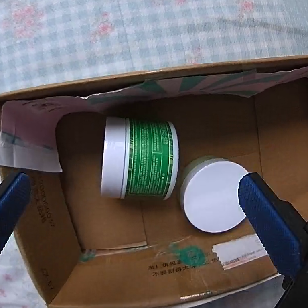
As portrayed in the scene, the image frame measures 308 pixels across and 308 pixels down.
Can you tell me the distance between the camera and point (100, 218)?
0.251 m

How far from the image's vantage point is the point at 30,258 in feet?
0.516

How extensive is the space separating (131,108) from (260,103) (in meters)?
0.139

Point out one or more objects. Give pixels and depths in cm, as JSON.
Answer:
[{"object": "green-labelled jar", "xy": [141, 164], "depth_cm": 18.0}, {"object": "cardboard box", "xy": [164, 292], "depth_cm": 17.8}]

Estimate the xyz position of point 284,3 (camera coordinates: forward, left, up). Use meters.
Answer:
(0.232, -0.168, 0.174)

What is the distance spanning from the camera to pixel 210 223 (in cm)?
22.1

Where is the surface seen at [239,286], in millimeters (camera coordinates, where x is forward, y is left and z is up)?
(171, -69, -110)

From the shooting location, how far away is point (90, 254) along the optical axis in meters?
0.245

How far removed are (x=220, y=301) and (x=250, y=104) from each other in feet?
0.830

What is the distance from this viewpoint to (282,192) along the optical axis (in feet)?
0.868

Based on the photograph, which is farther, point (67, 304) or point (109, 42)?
point (109, 42)

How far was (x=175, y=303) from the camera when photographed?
16.9 cm

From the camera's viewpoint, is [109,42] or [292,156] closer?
[109,42]

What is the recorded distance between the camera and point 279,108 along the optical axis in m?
0.249

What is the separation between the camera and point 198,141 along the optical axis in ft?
0.812

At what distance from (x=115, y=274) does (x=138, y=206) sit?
7.6 cm

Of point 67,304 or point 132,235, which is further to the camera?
point 132,235

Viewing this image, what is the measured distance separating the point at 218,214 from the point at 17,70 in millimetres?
252
